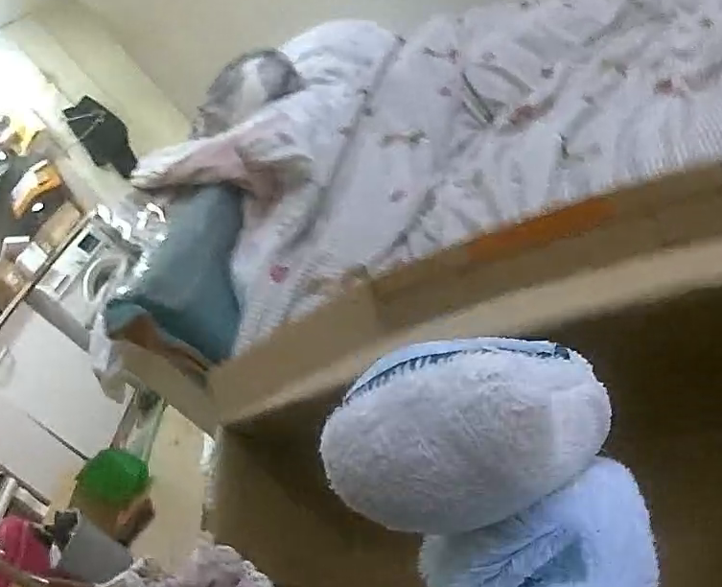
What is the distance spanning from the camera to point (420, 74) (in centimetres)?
97.8

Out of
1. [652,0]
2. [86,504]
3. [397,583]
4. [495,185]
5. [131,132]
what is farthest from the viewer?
[131,132]

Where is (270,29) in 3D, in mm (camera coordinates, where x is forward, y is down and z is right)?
(1658, -809, -303)

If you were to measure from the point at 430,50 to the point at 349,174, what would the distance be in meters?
0.385

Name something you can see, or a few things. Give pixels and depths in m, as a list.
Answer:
- pale blue plush toy [500, 481]: 0.073 m

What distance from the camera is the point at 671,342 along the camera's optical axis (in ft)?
0.643

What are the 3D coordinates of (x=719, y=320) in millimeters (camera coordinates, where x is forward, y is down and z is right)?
(176, 4, 121)

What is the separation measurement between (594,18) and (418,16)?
0.746 m

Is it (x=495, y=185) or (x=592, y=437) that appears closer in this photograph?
(x=592, y=437)

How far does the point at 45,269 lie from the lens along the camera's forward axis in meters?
2.716

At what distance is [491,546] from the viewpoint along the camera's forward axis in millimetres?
79

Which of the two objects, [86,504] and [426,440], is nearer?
[426,440]

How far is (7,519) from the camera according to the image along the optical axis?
1.802m

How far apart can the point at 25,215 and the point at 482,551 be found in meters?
3.393

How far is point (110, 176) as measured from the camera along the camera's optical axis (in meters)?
3.239

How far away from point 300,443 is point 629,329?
19.3 centimetres

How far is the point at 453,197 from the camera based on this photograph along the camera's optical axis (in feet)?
2.213

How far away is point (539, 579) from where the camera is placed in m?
0.076
